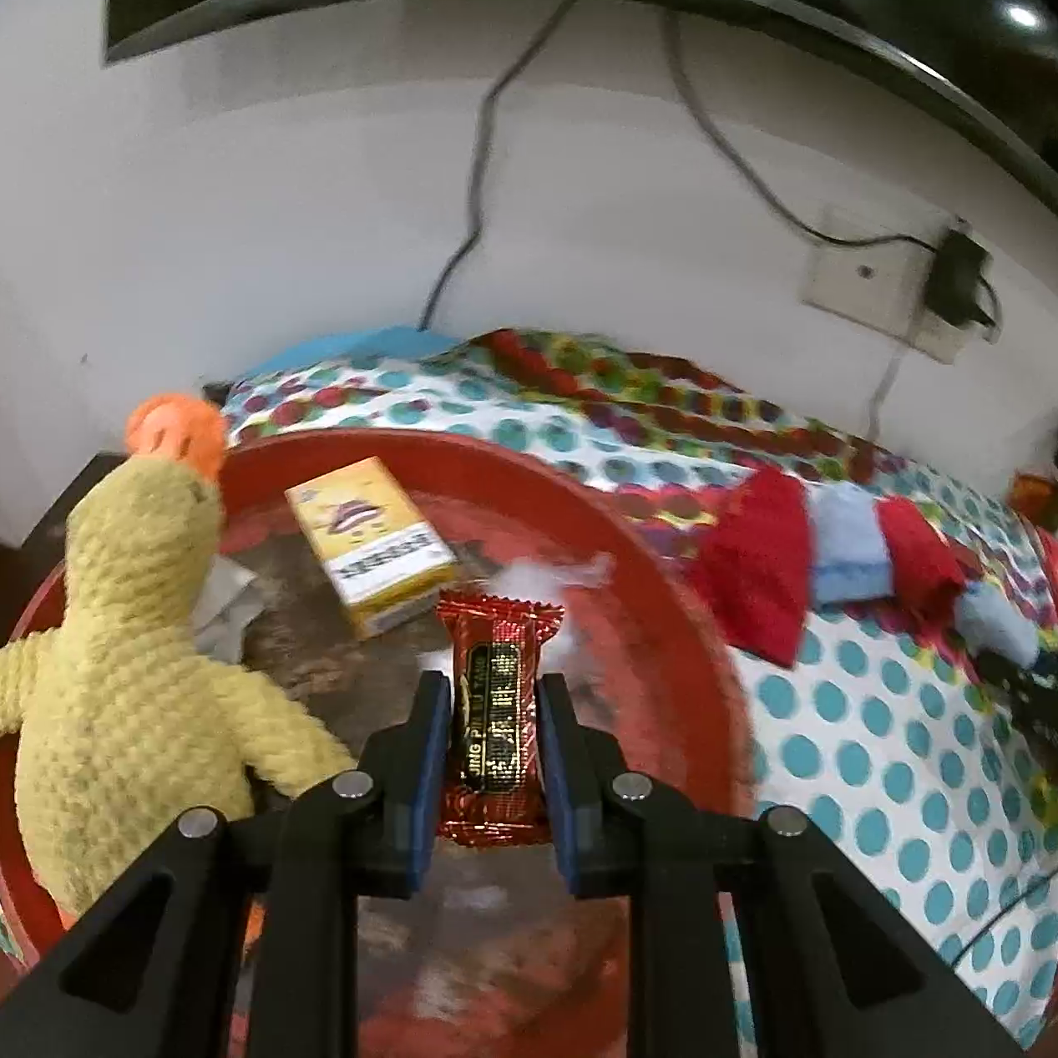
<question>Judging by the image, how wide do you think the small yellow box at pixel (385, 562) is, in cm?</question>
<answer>About 5.1 cm.</answer>
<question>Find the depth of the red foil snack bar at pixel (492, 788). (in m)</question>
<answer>Depth: 0.094 m.</answer>
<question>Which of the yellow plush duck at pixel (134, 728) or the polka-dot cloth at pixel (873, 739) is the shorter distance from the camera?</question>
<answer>It looks like the yellow plush duck is nearer.</answer>
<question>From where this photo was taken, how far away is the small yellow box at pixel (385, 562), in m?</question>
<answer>0.219 m from the camera.</answer>
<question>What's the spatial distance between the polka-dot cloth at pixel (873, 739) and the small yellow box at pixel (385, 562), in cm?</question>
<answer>~25.9 cm</answer>
